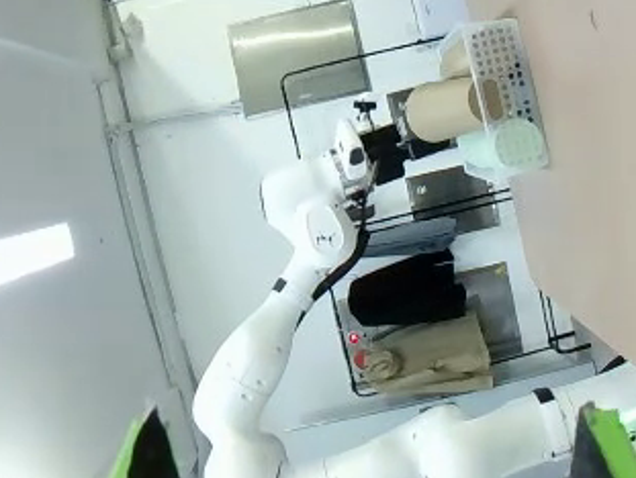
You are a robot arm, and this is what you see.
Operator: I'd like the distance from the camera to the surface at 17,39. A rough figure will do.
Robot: 319 cm
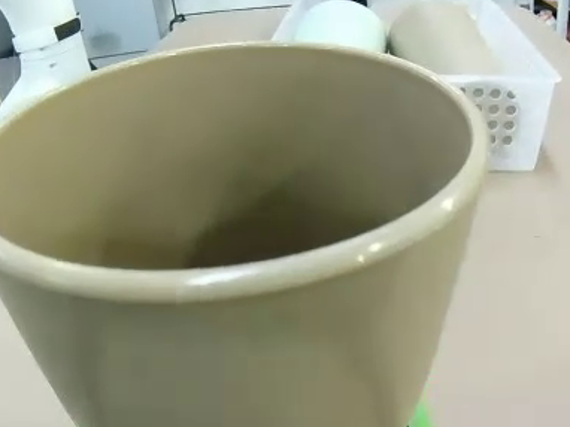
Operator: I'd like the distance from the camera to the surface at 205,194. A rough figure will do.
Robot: 13 cm
